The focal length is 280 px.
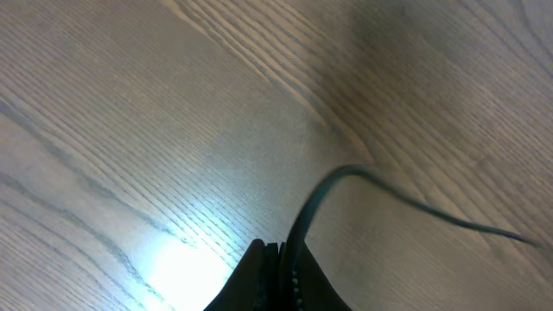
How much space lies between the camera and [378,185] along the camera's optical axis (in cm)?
29.9

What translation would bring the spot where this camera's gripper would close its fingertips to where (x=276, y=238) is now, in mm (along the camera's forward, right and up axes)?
(200, -2, -52)

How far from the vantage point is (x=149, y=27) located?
29.4cm

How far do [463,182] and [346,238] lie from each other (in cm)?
14.2

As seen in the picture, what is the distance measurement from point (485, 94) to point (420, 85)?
0.073 metres

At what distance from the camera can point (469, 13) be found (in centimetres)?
30.4

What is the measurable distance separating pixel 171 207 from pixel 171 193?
0.57 inches

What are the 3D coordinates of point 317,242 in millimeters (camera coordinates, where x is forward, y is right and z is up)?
(296, 41, -91)

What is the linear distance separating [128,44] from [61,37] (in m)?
0.069

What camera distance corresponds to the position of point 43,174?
28.8cm

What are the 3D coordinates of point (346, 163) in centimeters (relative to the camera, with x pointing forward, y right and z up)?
(29.8, 7.2, -0.8)

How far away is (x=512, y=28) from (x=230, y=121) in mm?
325

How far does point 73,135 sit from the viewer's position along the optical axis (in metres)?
0.290

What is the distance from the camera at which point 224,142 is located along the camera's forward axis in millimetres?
295

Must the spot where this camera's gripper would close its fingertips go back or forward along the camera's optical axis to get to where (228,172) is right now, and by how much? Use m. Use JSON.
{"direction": "forward", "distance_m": 0.199}

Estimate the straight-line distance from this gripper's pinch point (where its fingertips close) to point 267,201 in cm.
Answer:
20.1

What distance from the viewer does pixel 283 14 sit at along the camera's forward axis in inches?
11.76

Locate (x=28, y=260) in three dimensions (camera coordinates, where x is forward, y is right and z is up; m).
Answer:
(0.287, -0.259, -0.108)

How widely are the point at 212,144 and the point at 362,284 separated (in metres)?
0.217

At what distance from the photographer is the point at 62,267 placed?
28.8 cm

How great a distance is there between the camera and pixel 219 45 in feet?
0.971

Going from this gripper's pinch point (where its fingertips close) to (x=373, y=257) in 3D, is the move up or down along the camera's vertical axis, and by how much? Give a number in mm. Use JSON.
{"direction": "down", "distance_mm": 75}
